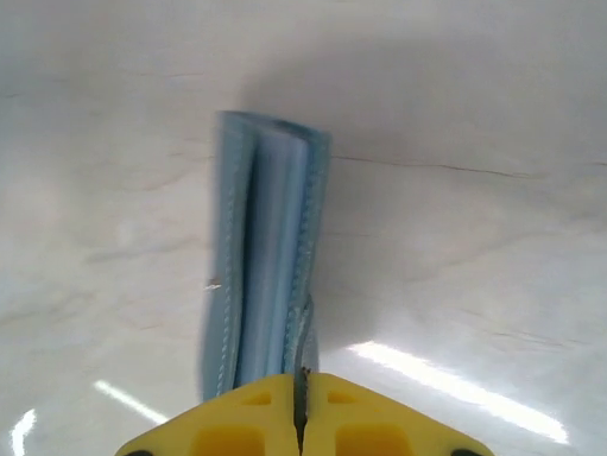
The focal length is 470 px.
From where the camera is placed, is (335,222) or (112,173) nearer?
(335,222)

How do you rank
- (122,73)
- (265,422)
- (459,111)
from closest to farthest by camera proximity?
1. (265,422)
2. (459,111)
3. (122,73)

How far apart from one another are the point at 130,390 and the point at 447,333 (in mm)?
154

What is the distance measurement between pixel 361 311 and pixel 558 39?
10.9 cm

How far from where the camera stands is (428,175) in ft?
0.520

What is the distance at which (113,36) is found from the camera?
0.193 m

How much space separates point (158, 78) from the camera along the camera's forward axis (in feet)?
0.620

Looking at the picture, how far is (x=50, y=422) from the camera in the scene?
0.824ft

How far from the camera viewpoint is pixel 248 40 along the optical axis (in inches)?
6.79

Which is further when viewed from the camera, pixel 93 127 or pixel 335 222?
pixel 93 127

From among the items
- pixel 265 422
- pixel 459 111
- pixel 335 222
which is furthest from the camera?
pixel 335 222

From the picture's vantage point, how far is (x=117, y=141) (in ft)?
0.662

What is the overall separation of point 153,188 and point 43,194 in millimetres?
67

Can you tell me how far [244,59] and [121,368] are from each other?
6.14 inches

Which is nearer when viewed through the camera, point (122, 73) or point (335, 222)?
point (335, 222)

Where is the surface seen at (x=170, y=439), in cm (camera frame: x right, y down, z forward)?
(-1.9, 3.0, 6.6)

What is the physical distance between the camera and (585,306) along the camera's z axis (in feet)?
0.488

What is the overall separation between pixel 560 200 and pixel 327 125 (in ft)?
0.261

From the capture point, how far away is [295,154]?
135 mm

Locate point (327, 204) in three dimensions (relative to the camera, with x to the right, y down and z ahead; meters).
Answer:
(0.009, -0.009, 0.173)

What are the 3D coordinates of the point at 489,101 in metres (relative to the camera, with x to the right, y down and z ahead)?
(0.059, -0.040, 0.148)

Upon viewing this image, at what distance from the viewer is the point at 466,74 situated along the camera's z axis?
0.488 ft

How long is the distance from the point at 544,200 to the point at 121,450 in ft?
0.449
